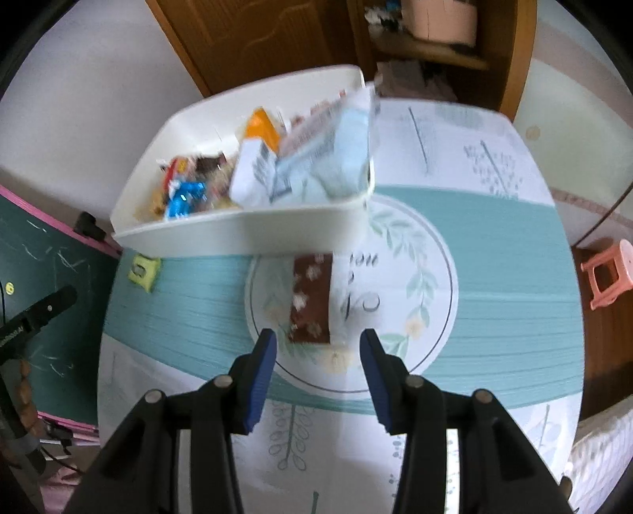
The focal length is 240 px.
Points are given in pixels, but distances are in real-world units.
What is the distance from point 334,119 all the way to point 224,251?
168 mm

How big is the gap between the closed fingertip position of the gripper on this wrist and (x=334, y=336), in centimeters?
7.7

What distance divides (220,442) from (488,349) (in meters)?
0.214

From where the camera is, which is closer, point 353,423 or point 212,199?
point 353,423

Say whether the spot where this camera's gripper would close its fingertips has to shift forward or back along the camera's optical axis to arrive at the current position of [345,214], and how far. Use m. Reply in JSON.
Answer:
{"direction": "forward", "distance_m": 0.027}

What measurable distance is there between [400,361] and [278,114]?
0.363 m

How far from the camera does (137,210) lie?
10.27 inches

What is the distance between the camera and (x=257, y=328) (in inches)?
8.69

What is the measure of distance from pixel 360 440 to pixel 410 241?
187 mm

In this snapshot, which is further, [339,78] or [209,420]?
[339,78]

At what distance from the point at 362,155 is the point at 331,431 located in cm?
21.1

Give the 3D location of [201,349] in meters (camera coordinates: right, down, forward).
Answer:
(-0.122, 0.082, 0.224)

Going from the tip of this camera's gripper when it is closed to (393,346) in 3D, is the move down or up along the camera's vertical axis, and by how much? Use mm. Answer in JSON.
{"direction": "down", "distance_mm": 27}

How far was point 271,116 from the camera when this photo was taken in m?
0.311

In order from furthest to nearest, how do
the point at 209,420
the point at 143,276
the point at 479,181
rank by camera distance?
the point at 143,276 > the point at 479,181 > the point at 209,420

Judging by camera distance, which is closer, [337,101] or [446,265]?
[337,101]

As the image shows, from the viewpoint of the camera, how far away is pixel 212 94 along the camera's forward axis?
98.6 centimetres

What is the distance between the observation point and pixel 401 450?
6.03 inches

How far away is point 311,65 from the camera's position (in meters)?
0.831

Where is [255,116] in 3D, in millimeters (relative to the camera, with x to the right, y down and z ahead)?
(-65, -160, 206)

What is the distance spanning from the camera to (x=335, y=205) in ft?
0.482

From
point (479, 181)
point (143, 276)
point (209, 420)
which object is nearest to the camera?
point (209, 420)

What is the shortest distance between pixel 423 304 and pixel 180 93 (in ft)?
4.479

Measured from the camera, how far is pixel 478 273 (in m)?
0.194

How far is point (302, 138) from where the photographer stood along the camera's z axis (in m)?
0.199

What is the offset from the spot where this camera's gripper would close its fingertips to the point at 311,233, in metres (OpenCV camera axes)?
(-0.006, -0.066, 0.058)

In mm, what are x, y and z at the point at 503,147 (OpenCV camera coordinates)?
(270, -180, 239)
